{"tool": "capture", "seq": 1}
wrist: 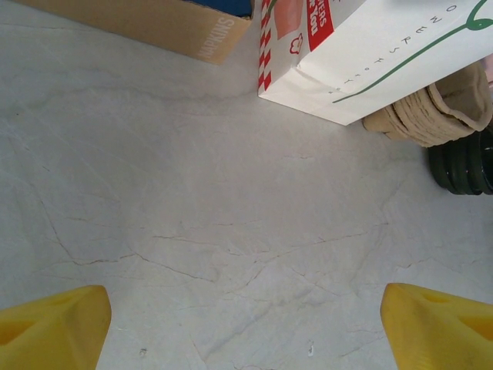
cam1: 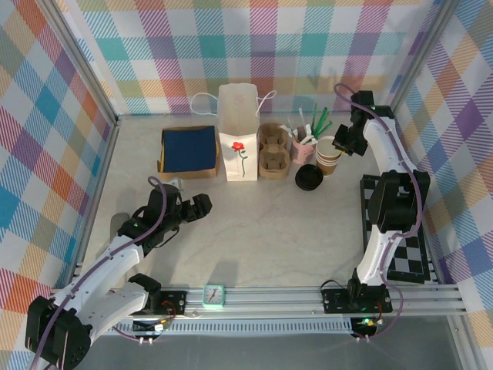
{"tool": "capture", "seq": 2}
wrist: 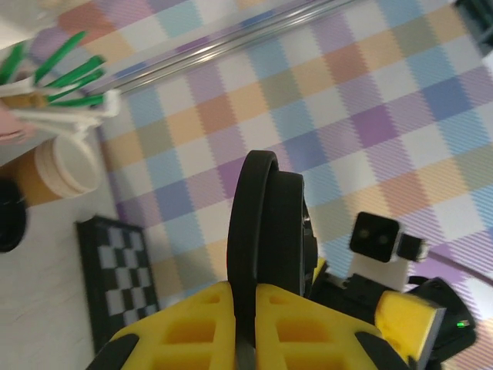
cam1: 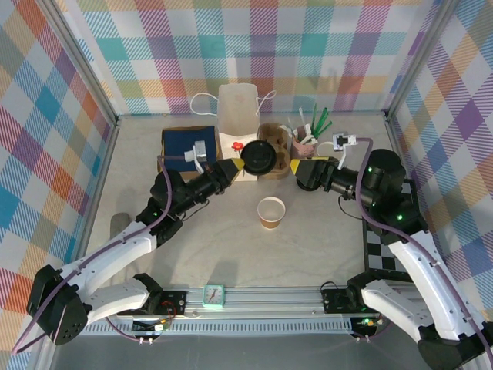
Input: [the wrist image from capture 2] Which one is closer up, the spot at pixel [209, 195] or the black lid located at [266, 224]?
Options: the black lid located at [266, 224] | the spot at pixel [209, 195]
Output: the black lid located at [266, 224]
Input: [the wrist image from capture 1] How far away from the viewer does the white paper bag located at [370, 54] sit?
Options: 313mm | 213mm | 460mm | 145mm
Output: 213mm
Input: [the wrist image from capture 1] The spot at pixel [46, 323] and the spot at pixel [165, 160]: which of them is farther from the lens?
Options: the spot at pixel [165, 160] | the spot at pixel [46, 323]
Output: the spot at pixel [165, 160]
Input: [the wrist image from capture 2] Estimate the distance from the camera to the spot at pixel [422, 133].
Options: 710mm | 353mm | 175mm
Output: 710mm
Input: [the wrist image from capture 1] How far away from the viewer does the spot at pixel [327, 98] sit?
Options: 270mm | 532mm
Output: 270mm
